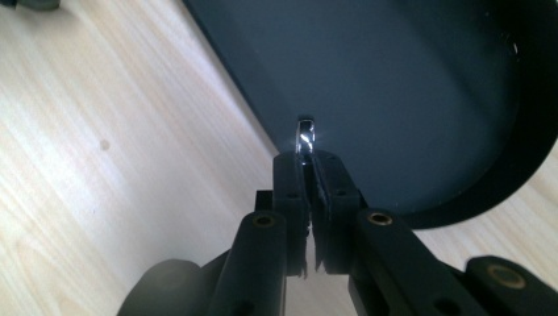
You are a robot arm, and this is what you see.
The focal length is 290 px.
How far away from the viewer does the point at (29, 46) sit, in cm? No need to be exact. 17 centimetres
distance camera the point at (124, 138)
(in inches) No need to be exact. 7 inches
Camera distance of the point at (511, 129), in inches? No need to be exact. 7 inches
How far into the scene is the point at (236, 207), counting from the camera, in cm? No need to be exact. 17 centimetres
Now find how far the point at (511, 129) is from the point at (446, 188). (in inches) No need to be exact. 2 inches
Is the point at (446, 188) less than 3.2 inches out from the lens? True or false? false
